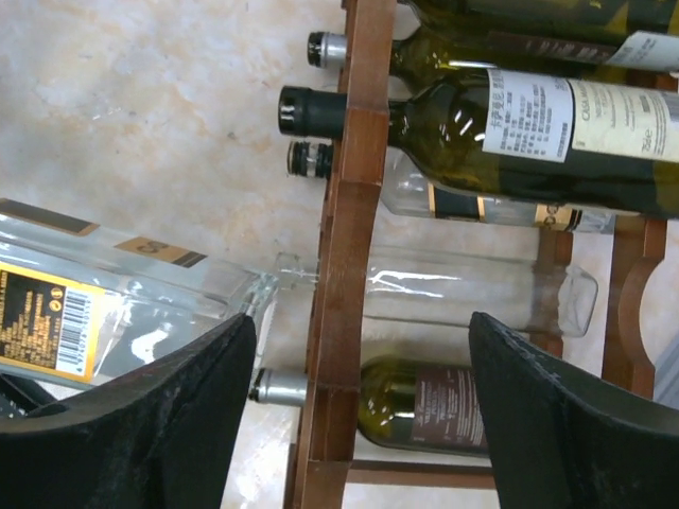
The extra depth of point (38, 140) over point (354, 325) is 23.5 cm.
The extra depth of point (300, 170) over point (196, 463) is 27.9 cm.
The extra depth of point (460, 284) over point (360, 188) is 24.0 cm.
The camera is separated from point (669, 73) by 27.5 cm.
